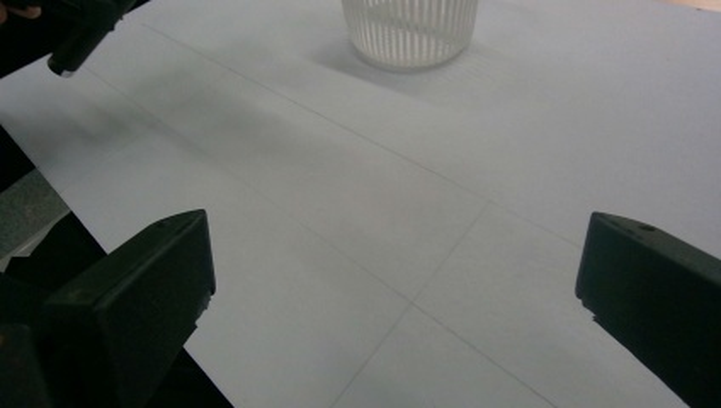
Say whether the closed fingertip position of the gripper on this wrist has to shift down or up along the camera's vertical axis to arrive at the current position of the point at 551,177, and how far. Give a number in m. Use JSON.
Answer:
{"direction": "up", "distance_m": 0.025}

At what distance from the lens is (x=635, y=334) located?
0.255 ft

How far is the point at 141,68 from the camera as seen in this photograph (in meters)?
0.422

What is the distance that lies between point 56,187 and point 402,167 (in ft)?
1.008

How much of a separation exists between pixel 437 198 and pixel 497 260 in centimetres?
6.1

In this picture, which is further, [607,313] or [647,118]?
[647,118]

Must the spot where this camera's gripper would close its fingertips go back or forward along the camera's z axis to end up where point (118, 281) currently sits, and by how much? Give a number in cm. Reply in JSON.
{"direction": "back", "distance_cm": 5.3}

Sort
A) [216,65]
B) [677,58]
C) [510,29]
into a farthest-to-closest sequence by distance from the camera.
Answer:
[216,65] > [510,29] > [677,58]

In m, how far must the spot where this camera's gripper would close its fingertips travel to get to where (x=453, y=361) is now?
0.129

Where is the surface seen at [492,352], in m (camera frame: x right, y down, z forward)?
(0.073, 0.083, 0.203)

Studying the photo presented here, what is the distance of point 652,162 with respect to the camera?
0.849 feet

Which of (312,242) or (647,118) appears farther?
(647,118)

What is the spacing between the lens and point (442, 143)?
0.295 meters

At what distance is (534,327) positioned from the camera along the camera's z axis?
0.681ft

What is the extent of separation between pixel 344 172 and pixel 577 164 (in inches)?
6.76

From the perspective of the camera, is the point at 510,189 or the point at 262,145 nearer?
the point at 510,189

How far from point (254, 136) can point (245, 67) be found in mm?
112

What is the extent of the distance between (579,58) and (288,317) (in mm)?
329

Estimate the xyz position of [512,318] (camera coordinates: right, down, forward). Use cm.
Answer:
(8.8, 6.6, 21.2)

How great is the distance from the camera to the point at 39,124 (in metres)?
0.386

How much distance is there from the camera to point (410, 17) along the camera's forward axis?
0.305 meters

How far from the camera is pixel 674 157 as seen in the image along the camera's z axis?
0.848 feet

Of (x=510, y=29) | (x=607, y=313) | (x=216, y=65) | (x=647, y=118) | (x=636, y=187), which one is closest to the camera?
(x=607, y=313)

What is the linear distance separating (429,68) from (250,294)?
257mm

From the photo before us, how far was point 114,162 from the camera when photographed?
33.8cm

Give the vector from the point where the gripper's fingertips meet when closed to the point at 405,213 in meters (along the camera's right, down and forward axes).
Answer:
(0.024, 0.000, 0.151)

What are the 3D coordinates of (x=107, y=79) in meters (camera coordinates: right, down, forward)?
(-0.289, -0.143, 0.421)
